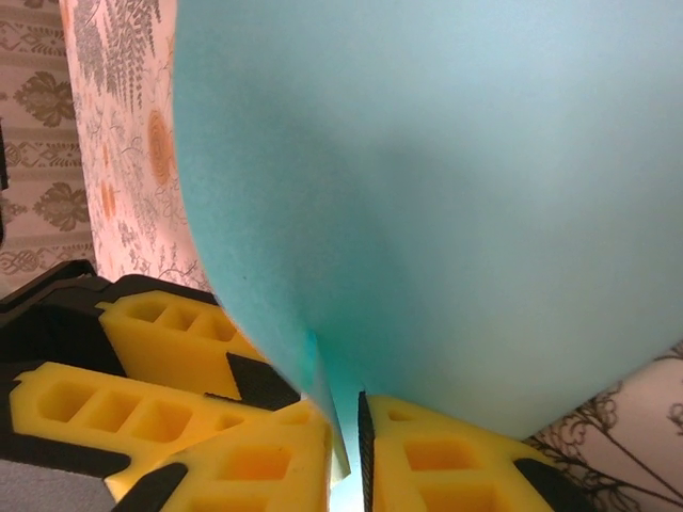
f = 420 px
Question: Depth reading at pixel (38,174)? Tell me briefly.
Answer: In camera coordinates, pixel (38,174) has a depth of 21.8 inches.

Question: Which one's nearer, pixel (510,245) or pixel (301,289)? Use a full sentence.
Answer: When pixel (510,245) and pixel (301,289) are compared by distance to the camera, the closer is pixel (510,245).

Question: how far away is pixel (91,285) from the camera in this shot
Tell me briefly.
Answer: Pixel (91,285) appears at a camera distance of 5.2 inches.

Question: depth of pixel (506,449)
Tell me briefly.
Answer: The camera is separated from pixel (506,449) by 2.6 inches.

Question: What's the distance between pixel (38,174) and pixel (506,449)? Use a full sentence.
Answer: The real-world distance between pixel (38,174) and pixel (506,449) is approximately 26.4 inches.

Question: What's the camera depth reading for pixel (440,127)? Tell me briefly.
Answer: Pixel (440,127) lies at roughly 2.5 inches from the camera.

